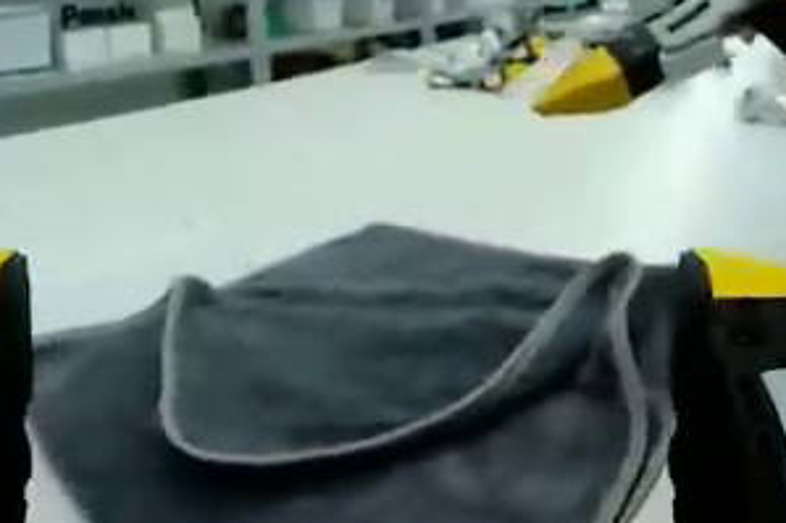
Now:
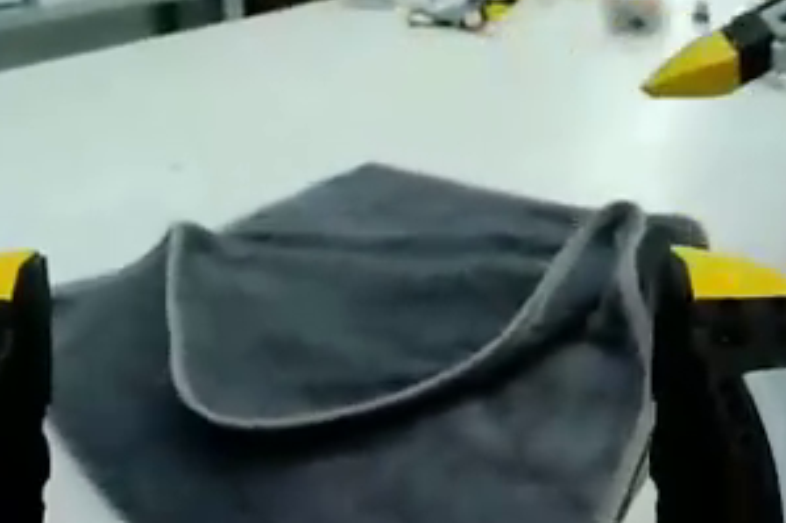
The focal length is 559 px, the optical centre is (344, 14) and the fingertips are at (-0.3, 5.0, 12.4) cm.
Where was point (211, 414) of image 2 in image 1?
[195, 450]
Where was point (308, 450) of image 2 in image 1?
[289, 489]
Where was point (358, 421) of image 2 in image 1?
[338, 463]
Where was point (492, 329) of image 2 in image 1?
[477, 378]
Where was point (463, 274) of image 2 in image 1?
[454, 326]
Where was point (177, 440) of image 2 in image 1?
[163, 475]
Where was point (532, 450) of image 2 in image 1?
[508, 497]
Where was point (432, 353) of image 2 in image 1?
[416, 401]
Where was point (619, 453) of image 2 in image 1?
[598, 501]
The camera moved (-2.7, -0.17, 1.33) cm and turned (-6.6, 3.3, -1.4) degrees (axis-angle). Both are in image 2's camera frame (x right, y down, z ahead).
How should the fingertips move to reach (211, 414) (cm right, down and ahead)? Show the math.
Same point in image 1: (195, 450)
Lens distortion: too large to triangulate
Estimated depth ≈ 20.0 cm
Right of the camera ≈ -6.0 cm
Down from the camera ≈ 18.1 cm
From the fingertips = (right, down, depth) - fingertips = (-6.0, 18.1, 20.0) - (-0.3, 5.0, 12.4) = (-5.7, 13.1, 7.6) cm
Would closing now pinch that exact spot? no
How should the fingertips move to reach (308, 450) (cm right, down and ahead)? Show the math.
Same point in image 1: (289, 489)
Lens distortion: too large to triangulate
Estimated depth ≈ 19.1 cm
Right of the camera ≈ -1.6 cm
Down from the camera ≈ 19.3 cm
From the fingertips = (right, down, depth) - fingertips = (-1.6, 19.3, 19.1) - (-0.3, 5.0, 12.4) = (-1.3, 14.3, 6.7) cm
Would closing now pinch that exact spot? no
